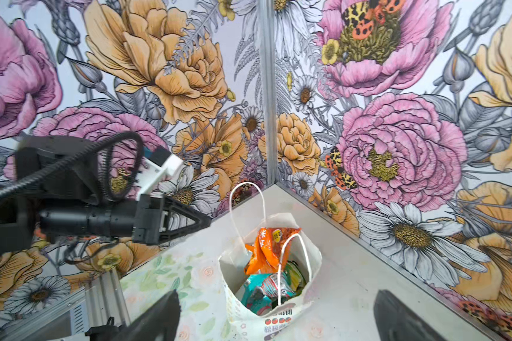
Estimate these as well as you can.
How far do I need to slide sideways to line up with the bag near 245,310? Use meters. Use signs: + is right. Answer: -0.055
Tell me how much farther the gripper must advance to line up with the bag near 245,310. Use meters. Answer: 0.165
